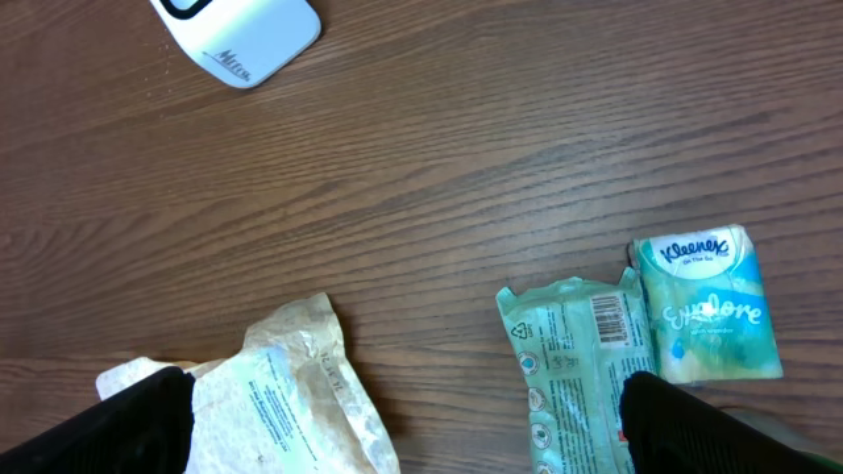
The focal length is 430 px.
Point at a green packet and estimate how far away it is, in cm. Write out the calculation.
Pixel: (574, 321)
Opposite edges: (528, 387), (654, 367)
Apparent size = sqrt((654 - 528)**2 + (387 - 367)**2) = 128 px
True size ~ 6.5 cm
Distance = focal length * true size / apparent size = 430 * 6.5 / 128 = 21.8 cm
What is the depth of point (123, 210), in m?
0.38
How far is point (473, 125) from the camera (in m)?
0.28
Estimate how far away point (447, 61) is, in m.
0.29
